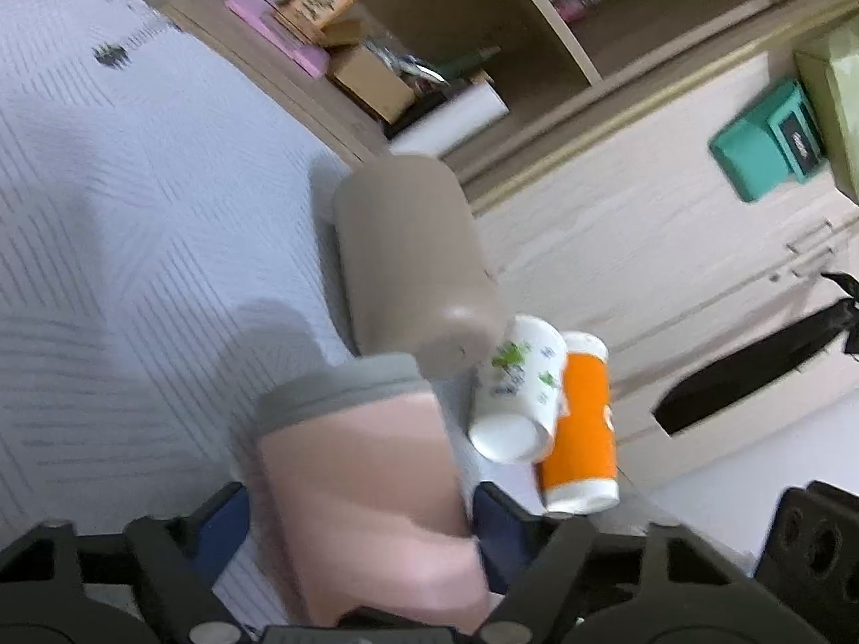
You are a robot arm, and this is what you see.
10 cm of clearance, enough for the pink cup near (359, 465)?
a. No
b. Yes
b

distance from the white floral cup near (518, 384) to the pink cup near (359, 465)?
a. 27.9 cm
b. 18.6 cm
b

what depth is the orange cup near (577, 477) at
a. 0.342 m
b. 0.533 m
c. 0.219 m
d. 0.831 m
a

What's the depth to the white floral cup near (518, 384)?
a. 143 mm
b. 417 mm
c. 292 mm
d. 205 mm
c

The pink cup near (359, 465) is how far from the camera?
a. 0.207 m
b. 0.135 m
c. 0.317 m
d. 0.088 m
b

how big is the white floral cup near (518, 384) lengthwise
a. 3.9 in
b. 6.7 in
a

